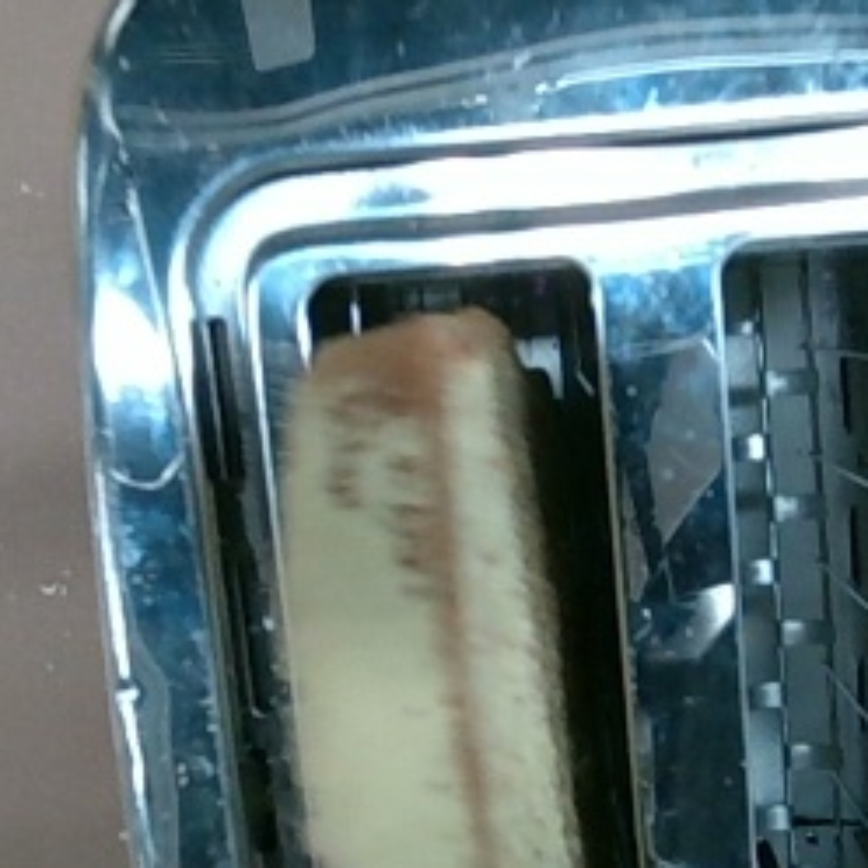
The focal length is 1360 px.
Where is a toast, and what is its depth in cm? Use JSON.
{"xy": [432, 715], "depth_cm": 14.9}
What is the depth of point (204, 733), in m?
0.18
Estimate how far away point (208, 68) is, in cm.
16.6
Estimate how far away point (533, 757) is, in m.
0.15
